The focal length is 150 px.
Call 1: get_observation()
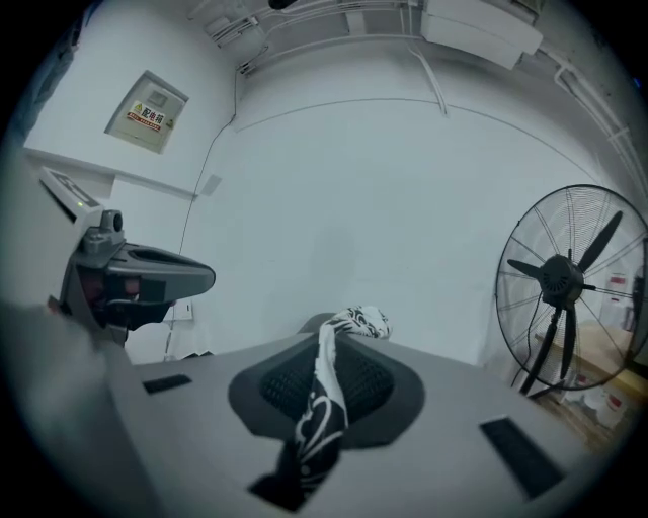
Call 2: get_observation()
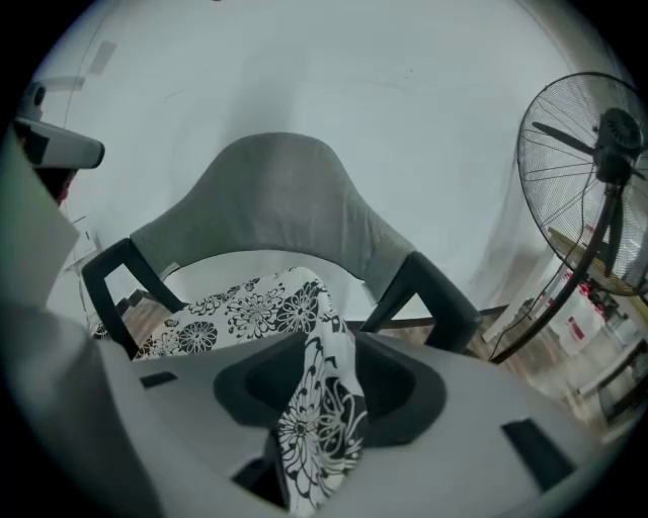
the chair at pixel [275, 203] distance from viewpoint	32.0 centimetres
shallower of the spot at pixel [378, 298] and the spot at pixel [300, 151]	the spot at pixel [378, 298]
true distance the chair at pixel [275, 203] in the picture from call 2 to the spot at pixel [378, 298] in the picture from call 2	28.8 centimetres
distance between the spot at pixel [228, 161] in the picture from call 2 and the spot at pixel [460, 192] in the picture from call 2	66.4 centimetres
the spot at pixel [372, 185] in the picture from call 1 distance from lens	71.9 centimetres
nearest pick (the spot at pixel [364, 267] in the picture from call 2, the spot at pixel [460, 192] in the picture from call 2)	the spot at pixel [364, 267] in the picture from call 2
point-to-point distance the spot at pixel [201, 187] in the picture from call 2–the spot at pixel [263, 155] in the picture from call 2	15.4 centimetres
